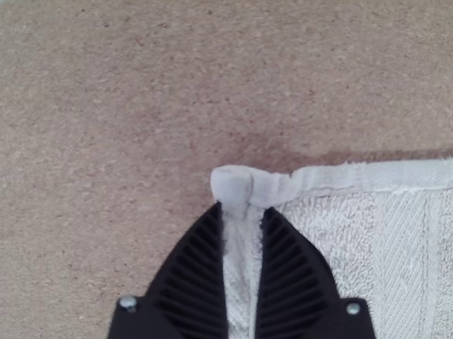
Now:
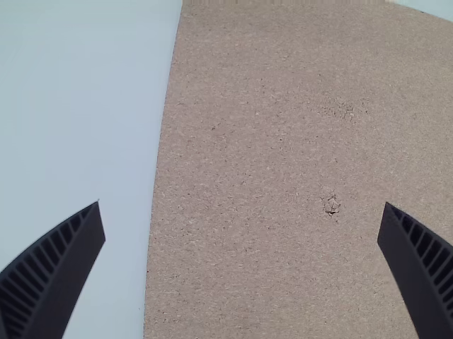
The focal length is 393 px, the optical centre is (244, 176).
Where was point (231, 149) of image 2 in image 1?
out of view
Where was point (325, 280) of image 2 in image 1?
out of view
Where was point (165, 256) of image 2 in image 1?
out of view
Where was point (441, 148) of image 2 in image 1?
out of view
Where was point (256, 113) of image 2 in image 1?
[79, 316]
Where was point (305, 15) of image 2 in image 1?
[111, 49]
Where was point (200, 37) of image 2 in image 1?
out of view
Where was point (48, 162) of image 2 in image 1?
out of view
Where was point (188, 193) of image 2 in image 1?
out of view
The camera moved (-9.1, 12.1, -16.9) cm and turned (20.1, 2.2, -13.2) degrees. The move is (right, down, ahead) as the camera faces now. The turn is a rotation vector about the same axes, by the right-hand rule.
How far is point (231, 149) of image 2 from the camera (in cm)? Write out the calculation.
In image 1: out of view, so can't triangulate
Depth by eye ≈ 26.5 cm
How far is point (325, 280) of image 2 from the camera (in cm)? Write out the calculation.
In image 1: out of view, so can't triangulate
Depth by eye ≈ 25.3 cm
